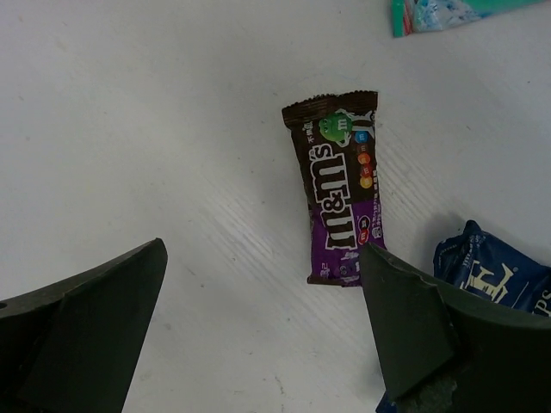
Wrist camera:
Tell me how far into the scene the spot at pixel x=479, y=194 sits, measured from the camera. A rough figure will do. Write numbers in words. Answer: Twenty-three centimetres
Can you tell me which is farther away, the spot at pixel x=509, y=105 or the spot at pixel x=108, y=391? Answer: The spot at pixel x=509, y=105
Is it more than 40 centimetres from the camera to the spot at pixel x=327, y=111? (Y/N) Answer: N
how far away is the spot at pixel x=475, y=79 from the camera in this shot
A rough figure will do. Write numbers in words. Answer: Twenty-two centimetres
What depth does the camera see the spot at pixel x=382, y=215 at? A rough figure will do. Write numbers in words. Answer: Twenty-four centimetres
